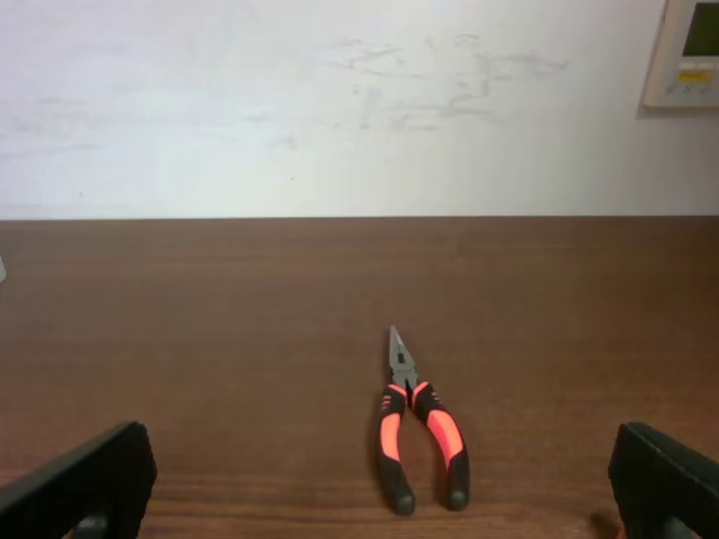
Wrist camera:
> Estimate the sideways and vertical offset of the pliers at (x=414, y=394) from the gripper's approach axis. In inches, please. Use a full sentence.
In the gripper's own frame, pointing the fingers straight at the pliers at (x=414, y=394) calls for a shift of 0.9in to the right and 5.7in down.
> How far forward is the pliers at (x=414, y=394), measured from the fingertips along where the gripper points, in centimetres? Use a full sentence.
The gripper's remaining advance to be level with the pliers at (x=414, y=394) is 19.3cm.
